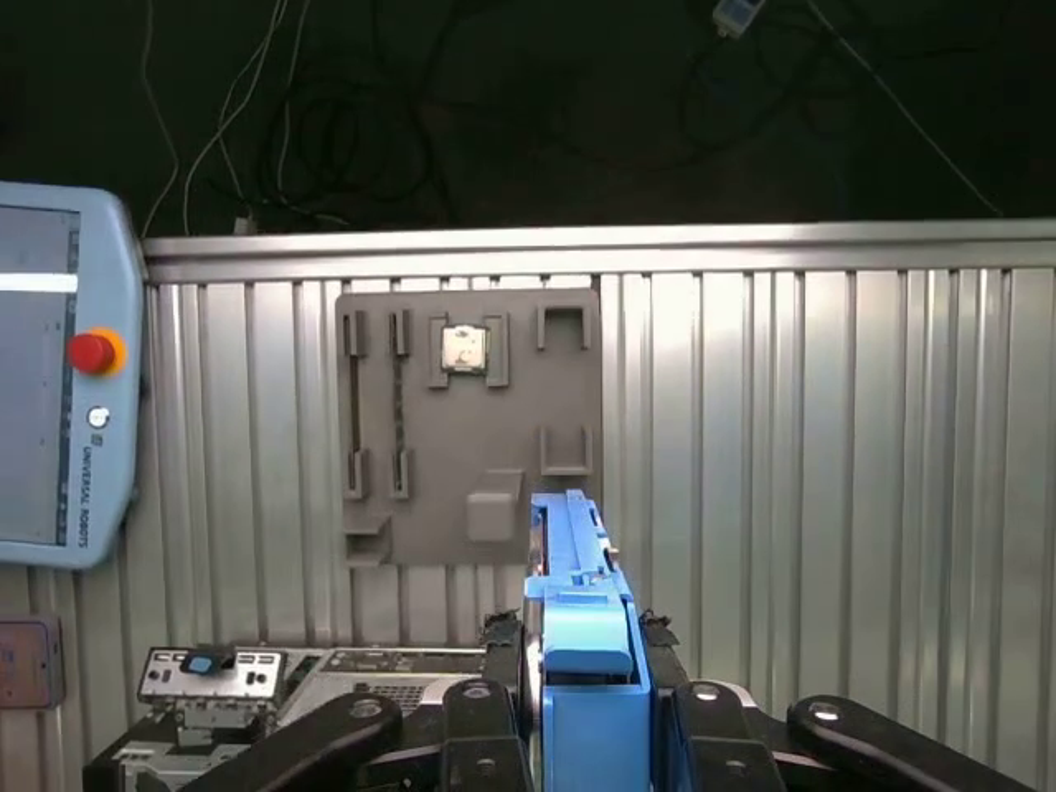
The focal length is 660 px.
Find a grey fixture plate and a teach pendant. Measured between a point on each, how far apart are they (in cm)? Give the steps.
Grey fixture plate: at (469, 428), depth ~ 51.5 cm
Teach pendant: at (60, 380), depth ~ 49.8 cm
Difference across the image ~ 31.7 cm
Depth difference = 51.5 - 49.8 = 1.7 cm
Distance = sqrt(difference across the image**2 + depth difference**2) = sqrt(31.7**2 + 1.7**2) = 31.7 cm
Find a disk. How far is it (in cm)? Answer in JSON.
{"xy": [570, 576], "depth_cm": 16.0}
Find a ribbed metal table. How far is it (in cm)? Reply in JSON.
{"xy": [827, 462], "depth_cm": 51.4}
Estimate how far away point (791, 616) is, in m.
0.52
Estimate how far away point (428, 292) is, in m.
0.51
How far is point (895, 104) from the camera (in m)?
1.27
